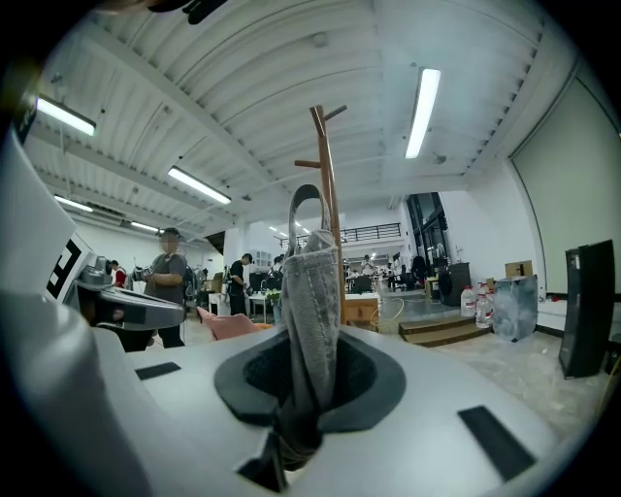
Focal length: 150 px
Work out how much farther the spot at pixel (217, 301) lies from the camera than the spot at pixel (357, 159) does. ~1.00 metres
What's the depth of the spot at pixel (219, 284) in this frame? ~4.32 metres
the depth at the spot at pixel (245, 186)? ~2.93 metres
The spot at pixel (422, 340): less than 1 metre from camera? no
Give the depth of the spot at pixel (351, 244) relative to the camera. ~7.56 metres
